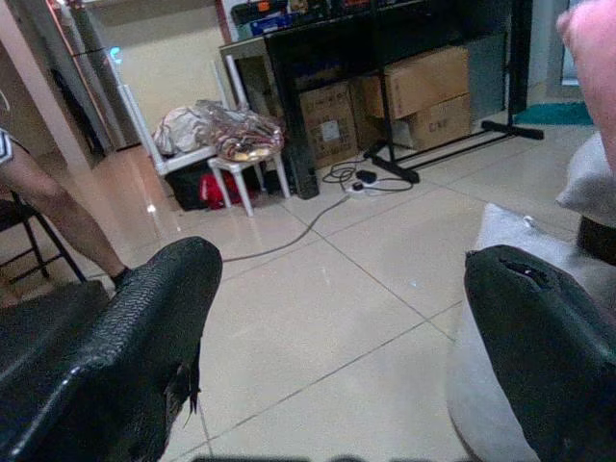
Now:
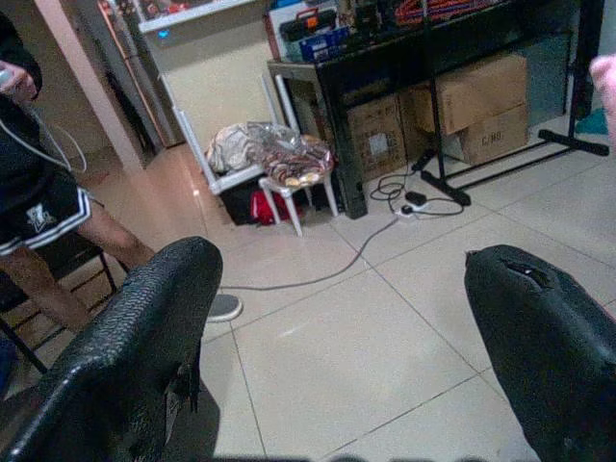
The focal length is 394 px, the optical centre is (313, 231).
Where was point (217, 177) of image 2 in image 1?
[164, 159]
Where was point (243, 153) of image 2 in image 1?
[193, 135]
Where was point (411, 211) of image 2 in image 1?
[362, 187]
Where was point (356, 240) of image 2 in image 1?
[308, 216]
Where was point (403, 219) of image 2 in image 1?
[354, 196]
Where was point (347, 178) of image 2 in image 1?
[299, 159]
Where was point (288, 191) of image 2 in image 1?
[237, 166]
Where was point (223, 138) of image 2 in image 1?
[172, 118]
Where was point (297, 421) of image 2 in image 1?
[239, 378]
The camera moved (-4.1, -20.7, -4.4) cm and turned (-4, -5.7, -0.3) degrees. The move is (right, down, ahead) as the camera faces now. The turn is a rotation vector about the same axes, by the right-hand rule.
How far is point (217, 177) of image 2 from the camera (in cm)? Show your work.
Match in image 1: (164, 159)
Lens distortion: small
Corrected for the turn = (164, 159) rotated by (4, 5.7, 0.3) degrees = (206, 132)
Shift in y = 132 - 177 = -45 px
Pixels from centre = 132 - 231 = -99 px
Depth = (focal length * move down - pixels from centre * move ahead) / shift = (394 * (-20.7) - (-99) * (-4.4)) / (-45) = (-8155.8 - 435.6) / (-45) = -8591.4 / (-45) = 190.9 cm
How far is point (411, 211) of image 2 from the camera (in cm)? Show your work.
Match in image 1: (362, 187)
Lens distortion: small
Corrected for the turn = (362, 187) rotated by (4, 5.7, 0.3) degrees = (403, 158)
Shift in y = 158 - 211 = -53 px
Pixels from centre = 158 - 231 = -73 px
Depth = (focal length * move down - pixels from centre * move ahead) / shift = (394 * (-20.7) - (-73) * (-4.4)) / (-53) = (-8155.8 - 321.2) / (-53) = -8477 / (-53) = 159.9 cm
